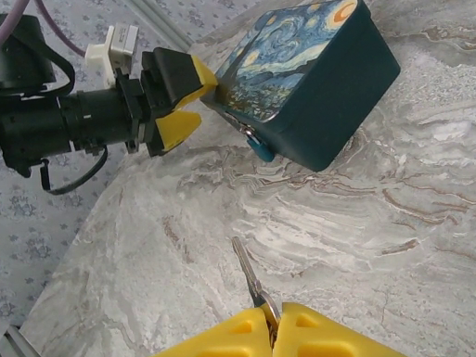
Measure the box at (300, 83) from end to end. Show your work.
Real size ≈ 16.1 cm
Edges: (251, 145), (364, 4)
Apparent size = √((364 - 251)² + (145 - 4)²) = 181 px
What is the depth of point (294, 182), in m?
0.34
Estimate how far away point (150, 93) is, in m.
0.34
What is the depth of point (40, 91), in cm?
32.1
